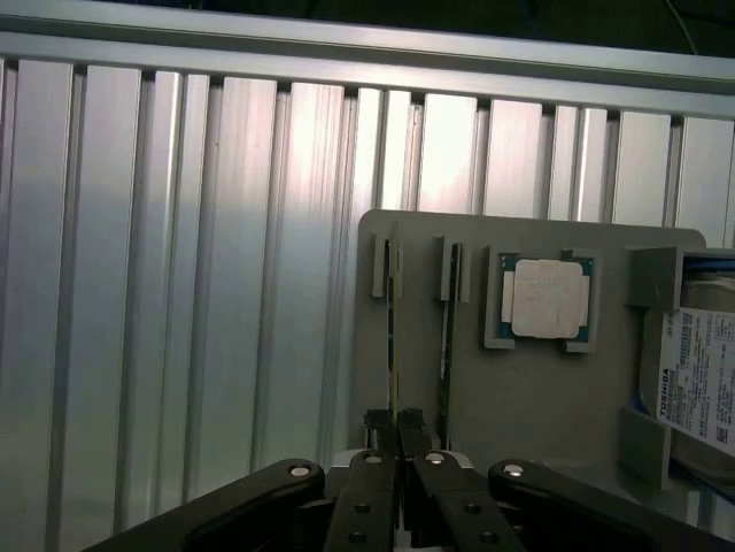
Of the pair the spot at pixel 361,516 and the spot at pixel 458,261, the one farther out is the spot at pixel 458,261.
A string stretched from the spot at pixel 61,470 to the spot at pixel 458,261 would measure 26.4 centimetres.
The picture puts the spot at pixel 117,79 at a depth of 26.5 centimetres.
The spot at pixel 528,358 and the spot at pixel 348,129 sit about 17.2 centimetres from each other.
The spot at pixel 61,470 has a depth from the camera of 26.8 centimetres.
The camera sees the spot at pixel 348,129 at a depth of 27.1 centimetres.
